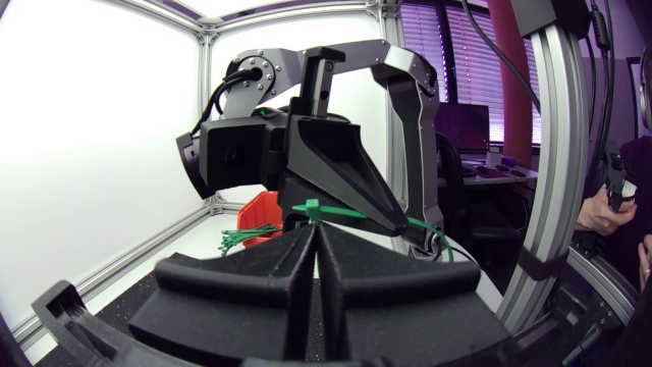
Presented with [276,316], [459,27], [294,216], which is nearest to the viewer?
[276,316]

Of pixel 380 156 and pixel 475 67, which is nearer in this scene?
pixel 380 156

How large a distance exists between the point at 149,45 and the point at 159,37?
2.39 inches

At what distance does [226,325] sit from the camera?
0.03 meters

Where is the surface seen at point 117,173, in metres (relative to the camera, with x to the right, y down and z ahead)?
(-0.552, 0.021, 0.464)

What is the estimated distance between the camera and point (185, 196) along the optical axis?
2.543 feet

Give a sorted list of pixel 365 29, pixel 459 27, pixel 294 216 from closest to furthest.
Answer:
1. pixel 294 216
2. pixel 365 29
3. pixel 459 27

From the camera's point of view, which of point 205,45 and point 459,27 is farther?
point 459,27

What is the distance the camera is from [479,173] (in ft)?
4.42

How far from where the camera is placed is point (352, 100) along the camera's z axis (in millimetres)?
769

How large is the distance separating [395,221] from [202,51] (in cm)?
100.3

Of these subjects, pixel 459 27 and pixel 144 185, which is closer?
pixel 144 185

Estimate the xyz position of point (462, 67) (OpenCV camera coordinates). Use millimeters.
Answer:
(1686, -1140, 2114)

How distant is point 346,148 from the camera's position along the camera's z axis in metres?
0.15

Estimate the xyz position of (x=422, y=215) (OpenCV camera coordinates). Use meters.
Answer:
(0.174, 0.081, 0.347)

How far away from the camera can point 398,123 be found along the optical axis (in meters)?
0.72

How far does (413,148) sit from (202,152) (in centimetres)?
30.4

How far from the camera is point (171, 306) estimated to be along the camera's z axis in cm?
3.3

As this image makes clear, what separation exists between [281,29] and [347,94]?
0.36 m

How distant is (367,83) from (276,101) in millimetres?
329

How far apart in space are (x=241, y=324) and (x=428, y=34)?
2.88 m

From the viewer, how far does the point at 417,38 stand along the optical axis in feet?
7.01

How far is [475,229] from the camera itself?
0.79m
